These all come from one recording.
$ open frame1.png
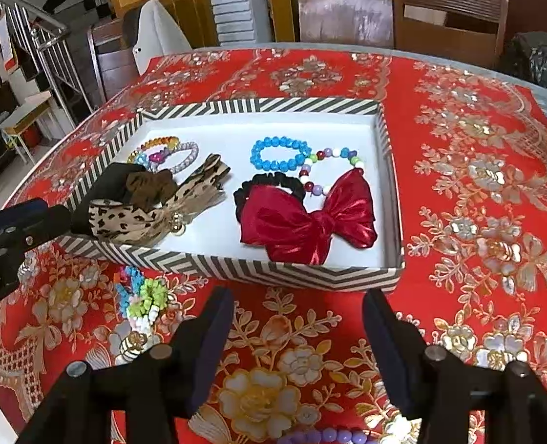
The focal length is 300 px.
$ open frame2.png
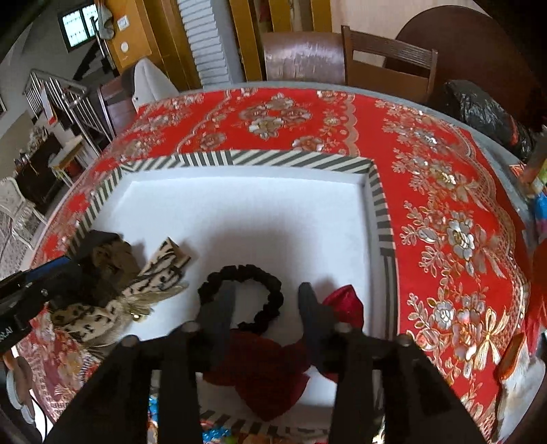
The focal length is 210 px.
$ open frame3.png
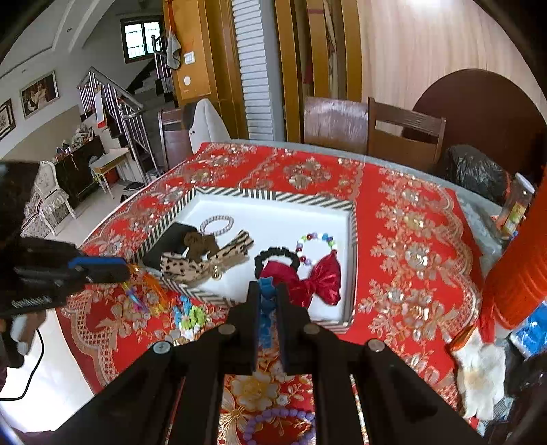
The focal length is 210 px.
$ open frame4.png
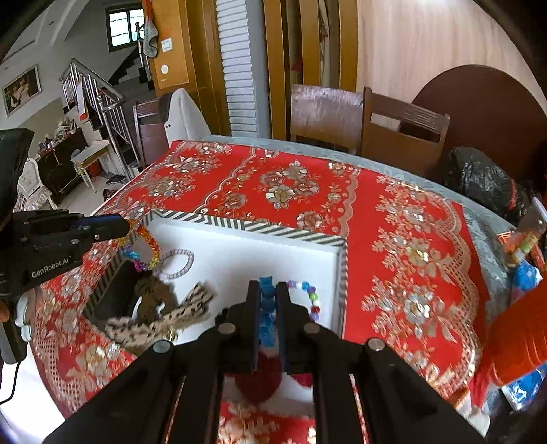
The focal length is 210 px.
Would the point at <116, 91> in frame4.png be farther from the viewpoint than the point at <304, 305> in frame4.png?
Yes
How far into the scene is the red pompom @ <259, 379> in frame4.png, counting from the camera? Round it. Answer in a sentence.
The camera sees the red pompom @ <259, 379> in frame4.png at a depth of 17 centimetres.
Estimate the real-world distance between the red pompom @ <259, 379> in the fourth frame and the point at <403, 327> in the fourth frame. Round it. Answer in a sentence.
Measured in 3D, the distance from the red pompom @ <259, 379> in the fourth frame to the point at <403, 327> in the fourth frame is 19 centimetres.
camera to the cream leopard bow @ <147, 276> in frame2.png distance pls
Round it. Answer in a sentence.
In camera coordinates, the cream leopard bow @ <147, 276> in frame2.png has a depth of 14 centimetres.
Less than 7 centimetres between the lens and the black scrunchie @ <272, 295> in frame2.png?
No
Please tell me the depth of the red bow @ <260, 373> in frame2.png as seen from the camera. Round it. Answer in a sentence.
Seen from the camera, the red bow @ <260, 373> in frame2.png lies at a depth of 10 centimetres.
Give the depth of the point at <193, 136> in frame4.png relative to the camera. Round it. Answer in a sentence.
The point at <193, 136> in frame4.png has a depth from the camera of 90 centimetres.
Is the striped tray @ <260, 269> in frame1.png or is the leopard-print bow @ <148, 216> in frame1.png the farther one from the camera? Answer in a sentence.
Ranking the striped tray @ <260, 269> in frame1.png and the leopard-print bow @ <148, 216> in frame1.png by depth, the farther comes out as the leopard-print bow.
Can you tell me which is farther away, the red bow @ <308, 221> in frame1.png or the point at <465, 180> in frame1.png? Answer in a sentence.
Of the red bow @ <308, 221> in frame1.png and the point at <465, 180> in frame1.png, the one with the larger depth is the point at <465, 180> in frame1.png.
